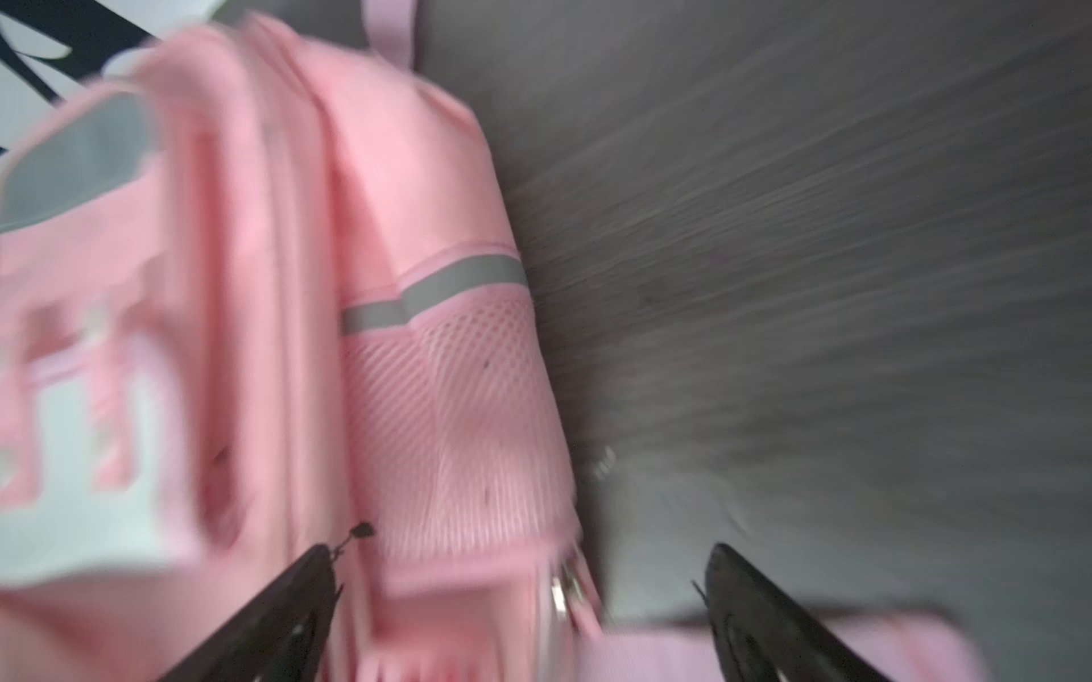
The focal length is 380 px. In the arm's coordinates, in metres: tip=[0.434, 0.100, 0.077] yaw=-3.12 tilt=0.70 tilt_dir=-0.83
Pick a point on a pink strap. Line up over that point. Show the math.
Pink strap: at (388, 44)
Where the gripper would land: (561, 521)
Gap right in the picture ≈ -0.101 m
Gap up in the picture ≈ 0.194 m
Picture right, in the arm's axes = (cos(yaw), sin(yaw)) = (cos(-3.12), sin(-3.12)) = (-1.000, -0.022)
Picture up, in the arm's axes = (-sin(yaw), cos(yaw)) = (0.022, -1.000)
Move = gap right · picture right + gap up · picture up = -0.101 · (-1.000, -0.022) + 0.194 · (0.022, -1.000) = (0.105, -0.192) m
Goal = tip + move = (0.434, 0.100) + (0.105, -0.192) = (0.539, -0.092) m
Distance to move = √(0.105² + (-0.192)²) = 0.219 m
Lined up to begin with (within 0.02 m)? 0.219 ≥ 0.02, so no
